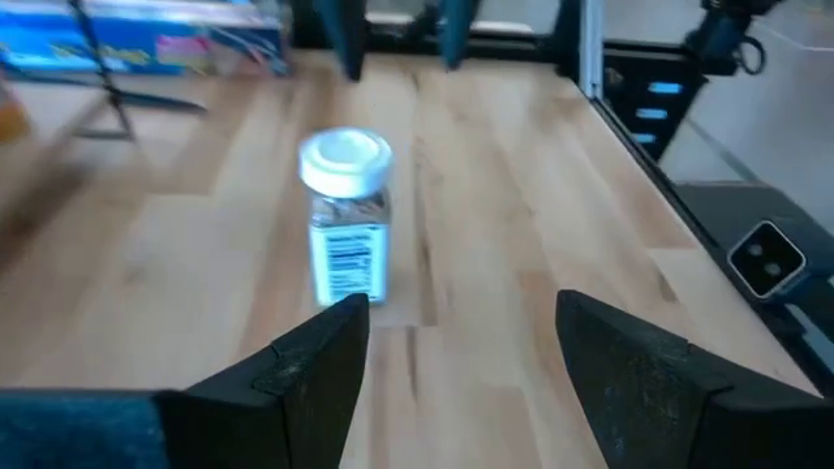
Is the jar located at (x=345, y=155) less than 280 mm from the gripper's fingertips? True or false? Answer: True.
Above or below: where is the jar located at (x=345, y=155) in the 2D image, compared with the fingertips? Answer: Above.
